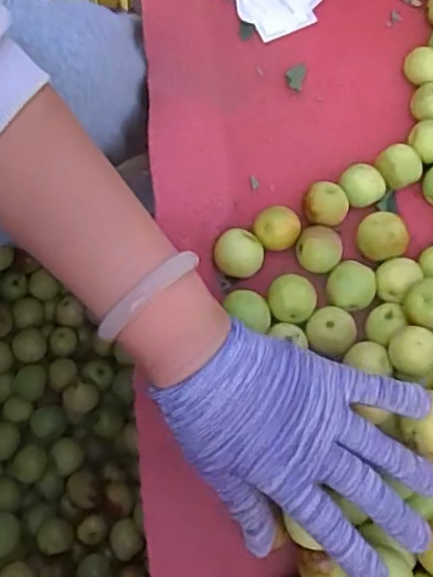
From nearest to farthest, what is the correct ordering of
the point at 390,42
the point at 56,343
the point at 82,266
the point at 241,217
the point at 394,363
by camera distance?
the point at 82,266
the point at 394,363
the point at 241,217
the point at 390,42
the point at 56,343

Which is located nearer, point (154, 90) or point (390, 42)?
point (154, 90)

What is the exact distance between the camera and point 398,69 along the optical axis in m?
0.553

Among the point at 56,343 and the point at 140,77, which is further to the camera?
the point at 56,343

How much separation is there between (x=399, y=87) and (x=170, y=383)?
0.322m

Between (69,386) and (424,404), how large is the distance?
1.124ft

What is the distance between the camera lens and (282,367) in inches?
15.77

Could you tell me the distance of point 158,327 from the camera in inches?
14.79

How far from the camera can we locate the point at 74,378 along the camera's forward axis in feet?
2.096

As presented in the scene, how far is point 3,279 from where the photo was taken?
0.678m

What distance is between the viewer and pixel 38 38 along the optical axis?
417mm

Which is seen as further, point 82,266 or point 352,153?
point 352,153

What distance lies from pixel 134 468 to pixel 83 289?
0.330 meters

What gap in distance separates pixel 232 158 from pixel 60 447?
1.046 feet

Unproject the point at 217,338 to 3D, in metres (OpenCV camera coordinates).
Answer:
(-0.001, 0.027, 0.388)

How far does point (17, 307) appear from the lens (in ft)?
2.201

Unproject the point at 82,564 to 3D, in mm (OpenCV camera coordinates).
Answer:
(-119, 237, 611)

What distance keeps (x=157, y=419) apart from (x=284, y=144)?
9.08 inches

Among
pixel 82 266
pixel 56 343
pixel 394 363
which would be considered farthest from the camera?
pixel 56 343

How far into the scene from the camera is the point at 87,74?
439 millimetres

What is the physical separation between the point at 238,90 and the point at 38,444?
36.9 cm

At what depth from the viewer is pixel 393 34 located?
56.5cm

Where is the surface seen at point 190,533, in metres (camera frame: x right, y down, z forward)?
(-0.018, 0.154, 0.451)
